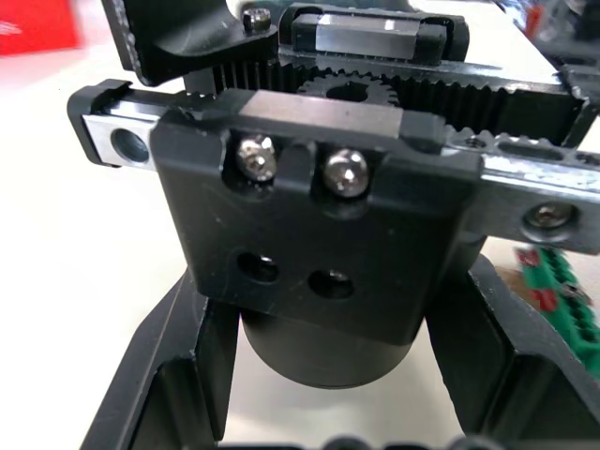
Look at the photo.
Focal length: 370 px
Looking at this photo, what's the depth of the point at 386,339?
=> about 0.063 meters
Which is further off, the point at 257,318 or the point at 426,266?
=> the point at 257,318
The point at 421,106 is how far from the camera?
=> about 0.068 meters
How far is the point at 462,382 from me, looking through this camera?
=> about 0.068 meters
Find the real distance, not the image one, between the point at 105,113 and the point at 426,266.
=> about 0.058 meters
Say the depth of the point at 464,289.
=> about 0.069 meters
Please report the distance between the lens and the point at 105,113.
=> about 0.063 meters
